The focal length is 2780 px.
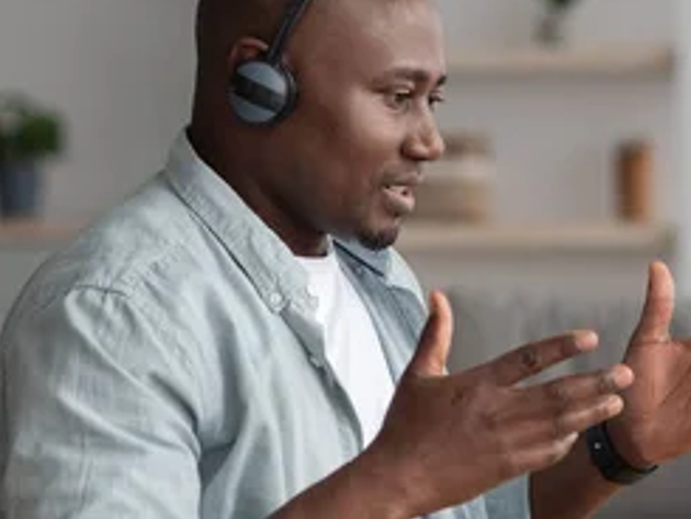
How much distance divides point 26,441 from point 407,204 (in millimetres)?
438

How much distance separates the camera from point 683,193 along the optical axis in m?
6.39

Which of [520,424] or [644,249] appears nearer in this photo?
[520,424]

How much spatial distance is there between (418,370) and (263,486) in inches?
14.3

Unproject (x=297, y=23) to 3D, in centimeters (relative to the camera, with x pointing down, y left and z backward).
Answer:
(-19, 4, -221)

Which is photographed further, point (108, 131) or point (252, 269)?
point (108, 131)

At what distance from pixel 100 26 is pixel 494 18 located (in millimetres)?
992

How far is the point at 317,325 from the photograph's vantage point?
2.20 metres

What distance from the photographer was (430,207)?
21.2 ft

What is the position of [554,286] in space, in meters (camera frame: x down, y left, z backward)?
(0.06, -0.50, -6.68)

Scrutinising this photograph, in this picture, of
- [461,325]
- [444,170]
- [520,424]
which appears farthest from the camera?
[444,170]

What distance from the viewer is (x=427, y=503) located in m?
1.84

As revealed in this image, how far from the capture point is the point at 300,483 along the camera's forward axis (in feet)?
7.09

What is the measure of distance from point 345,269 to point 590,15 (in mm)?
4328

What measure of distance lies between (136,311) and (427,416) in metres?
0.35

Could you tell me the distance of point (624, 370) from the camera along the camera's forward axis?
1.80m

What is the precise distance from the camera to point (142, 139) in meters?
6.90

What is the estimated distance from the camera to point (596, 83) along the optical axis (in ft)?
21.9

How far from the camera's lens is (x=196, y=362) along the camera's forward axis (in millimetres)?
2102

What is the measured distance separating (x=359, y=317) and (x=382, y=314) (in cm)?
5

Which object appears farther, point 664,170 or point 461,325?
point 664,170

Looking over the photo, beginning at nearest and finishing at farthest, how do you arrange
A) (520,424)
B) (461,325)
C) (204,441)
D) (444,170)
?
(520,424) → (204,441) → (461,325) → (444,170)

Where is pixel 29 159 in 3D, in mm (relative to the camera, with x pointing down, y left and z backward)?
(-238, 749, -6633)
